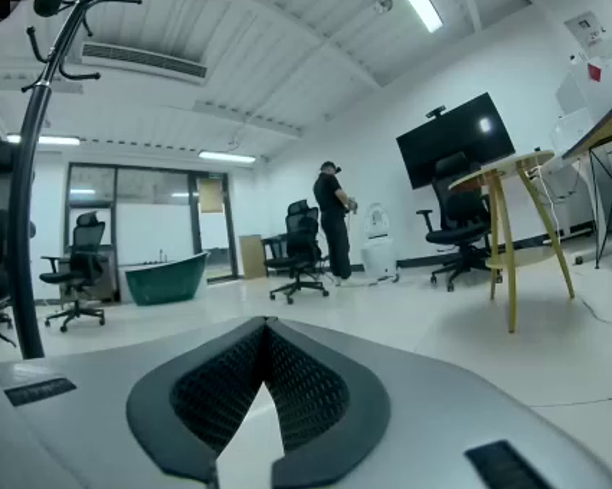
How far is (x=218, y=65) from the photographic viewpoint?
3.035 m

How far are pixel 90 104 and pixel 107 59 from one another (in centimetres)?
198.2

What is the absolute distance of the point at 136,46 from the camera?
196.8cm

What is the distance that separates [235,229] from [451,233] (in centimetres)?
658.9

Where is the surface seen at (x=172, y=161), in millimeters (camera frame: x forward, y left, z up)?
(6106, 4546, 2738)

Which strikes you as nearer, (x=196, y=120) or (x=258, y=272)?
(x=196, y=120)

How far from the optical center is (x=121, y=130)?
3971 millimetres

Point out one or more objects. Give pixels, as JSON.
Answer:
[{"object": "pole", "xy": [25, 216]}]

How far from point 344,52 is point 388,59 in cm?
117.3

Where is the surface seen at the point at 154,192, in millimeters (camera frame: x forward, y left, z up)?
(5822, 4897, 1577)

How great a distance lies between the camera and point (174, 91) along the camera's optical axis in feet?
9.675

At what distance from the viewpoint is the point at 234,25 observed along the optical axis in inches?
90.48

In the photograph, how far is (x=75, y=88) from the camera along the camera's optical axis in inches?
75.80

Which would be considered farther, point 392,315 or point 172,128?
point 172,128

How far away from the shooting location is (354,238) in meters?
5.707

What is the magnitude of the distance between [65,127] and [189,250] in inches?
207.47

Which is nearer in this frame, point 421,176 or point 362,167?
point 421,176

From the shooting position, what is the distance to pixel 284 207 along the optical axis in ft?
24.697
